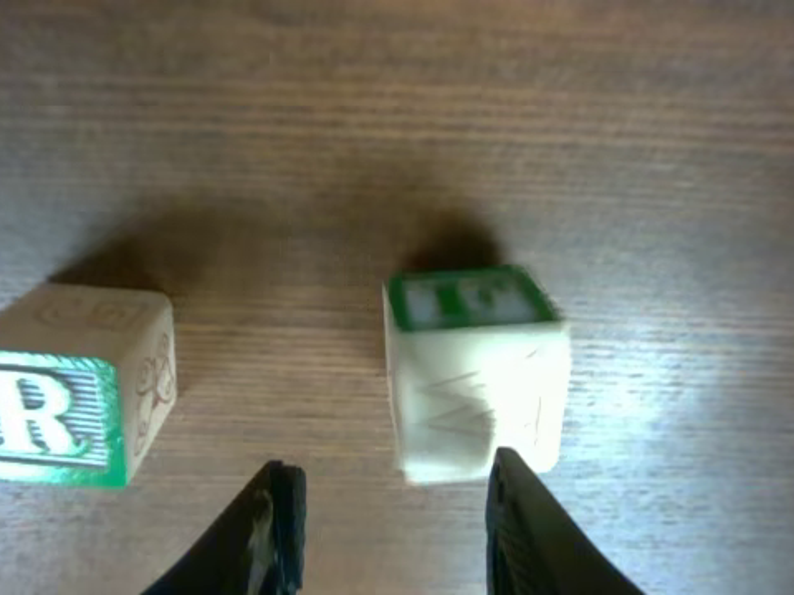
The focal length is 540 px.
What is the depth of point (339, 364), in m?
0.13
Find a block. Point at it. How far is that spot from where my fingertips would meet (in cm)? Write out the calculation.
Where the fingertips would meet: at (370, 488), depth ~ 9.5 cm
Block: at (62, 372), depth ~ 9.5 cm
Ahead = object depth - fingertip depth = 9.5 - 9.5 = 0.0 cm
Right of the fingertips ~ -5.5 cm
Down from the fingertips ~ -2.0 cm
Distance = sqrt(ahead**2 + right**2 + down**2) = sqrt(0.0**2 + (-5.5)**2 + (-2.0)**2) = 5.9 cm
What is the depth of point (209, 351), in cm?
12.8
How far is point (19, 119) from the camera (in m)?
0.11
